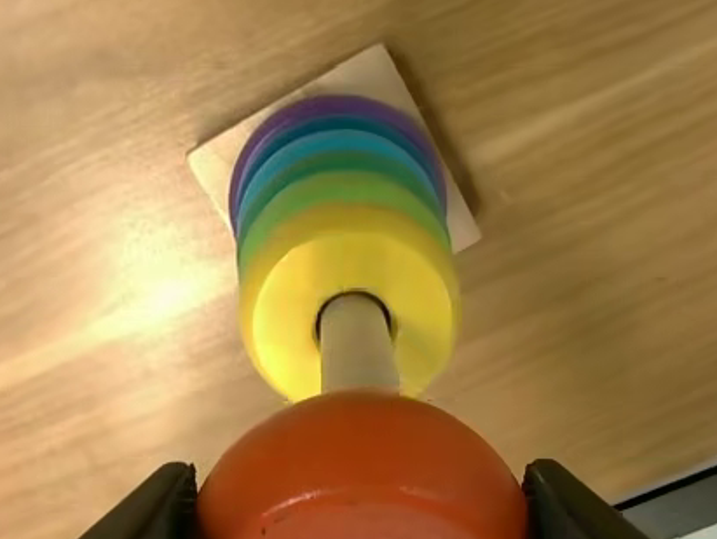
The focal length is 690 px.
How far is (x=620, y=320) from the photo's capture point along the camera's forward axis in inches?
11.90

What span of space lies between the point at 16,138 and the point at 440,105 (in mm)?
167

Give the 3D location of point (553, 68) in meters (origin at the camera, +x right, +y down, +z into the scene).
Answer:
(0.076, -0.079, 0.266)

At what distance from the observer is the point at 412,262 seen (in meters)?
0.145

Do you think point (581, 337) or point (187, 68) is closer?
point (187, 68)

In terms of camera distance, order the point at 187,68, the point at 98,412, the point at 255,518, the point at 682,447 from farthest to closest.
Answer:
1. the point at 682,447
2. the point at 98,412
3. the point at 187,68
4. the point at 255,518

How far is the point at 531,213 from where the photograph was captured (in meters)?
0.285

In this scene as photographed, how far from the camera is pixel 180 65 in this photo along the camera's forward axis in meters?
0.258

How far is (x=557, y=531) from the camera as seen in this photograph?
0.074m

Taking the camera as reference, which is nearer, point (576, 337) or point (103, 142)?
point (103, 142)

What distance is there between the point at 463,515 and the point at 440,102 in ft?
0.719

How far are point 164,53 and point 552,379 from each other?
21.5cm

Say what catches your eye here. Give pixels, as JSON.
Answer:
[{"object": "wooden peg", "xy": [356, 349]}, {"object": "yellow ring", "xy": [283, 297]}, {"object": "orange ring", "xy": [361, 450]}]

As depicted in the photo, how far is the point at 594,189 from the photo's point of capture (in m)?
0.283

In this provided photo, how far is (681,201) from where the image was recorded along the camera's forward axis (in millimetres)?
287

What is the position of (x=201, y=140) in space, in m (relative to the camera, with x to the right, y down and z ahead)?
(-0.062, -0.051, 0.268)

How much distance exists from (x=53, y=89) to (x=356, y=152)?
0.142 metres

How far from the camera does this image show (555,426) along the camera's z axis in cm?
31.7
